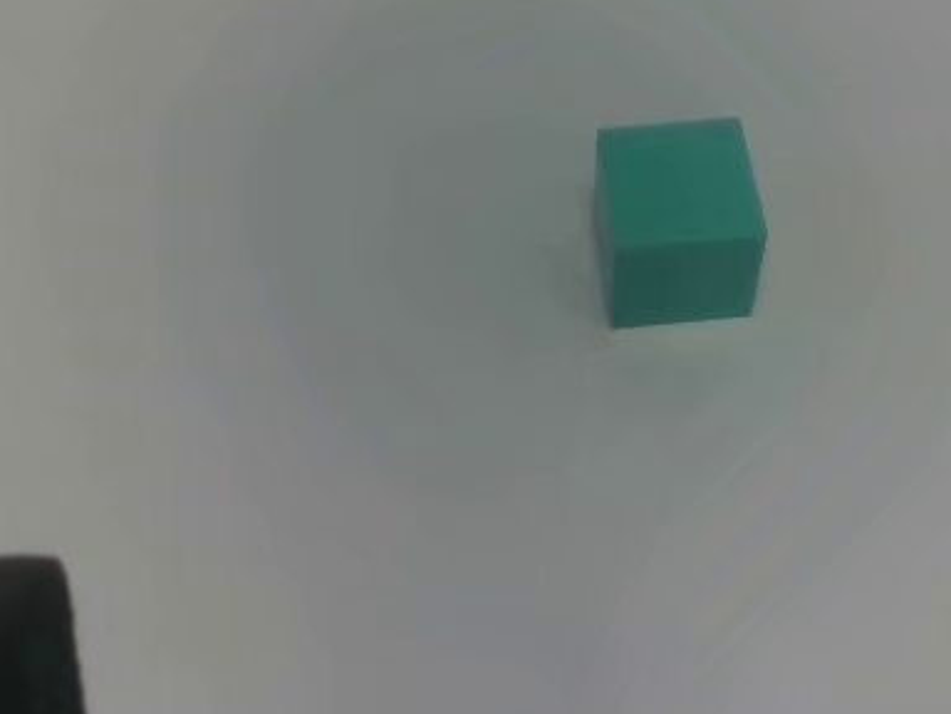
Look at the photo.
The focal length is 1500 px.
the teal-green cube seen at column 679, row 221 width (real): 5cm
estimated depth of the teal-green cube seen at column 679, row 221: 39cm
